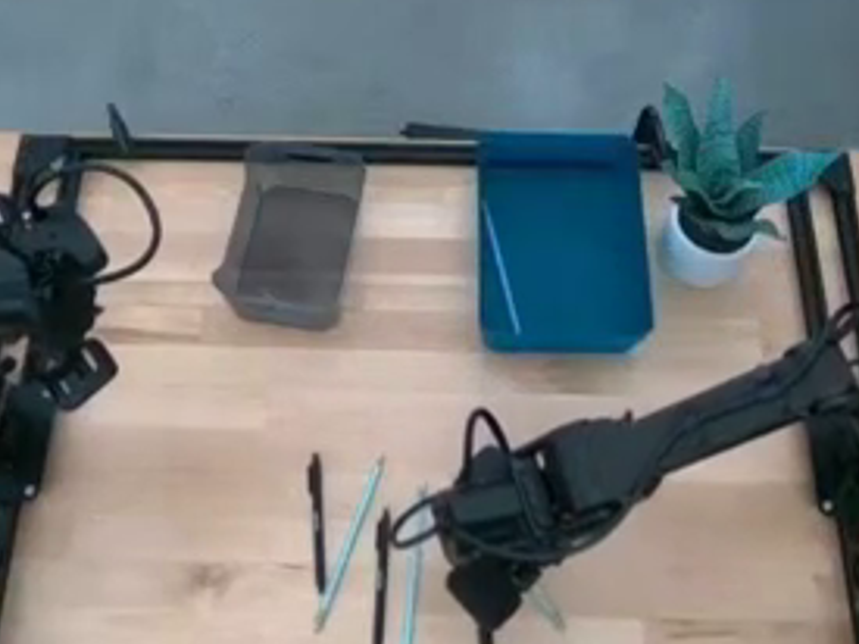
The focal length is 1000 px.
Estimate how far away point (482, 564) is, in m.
0.877
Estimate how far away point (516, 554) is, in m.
0.890
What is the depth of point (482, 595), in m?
0.864
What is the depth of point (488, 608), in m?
0.859
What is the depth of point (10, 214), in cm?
77.4
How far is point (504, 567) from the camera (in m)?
0.883
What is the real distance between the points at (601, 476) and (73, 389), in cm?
39.8
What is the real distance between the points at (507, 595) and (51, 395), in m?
0.416
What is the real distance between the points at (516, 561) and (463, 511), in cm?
14.6
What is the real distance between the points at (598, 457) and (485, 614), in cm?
21.1
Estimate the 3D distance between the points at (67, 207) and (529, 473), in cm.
40.6
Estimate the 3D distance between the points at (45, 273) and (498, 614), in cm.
47.6
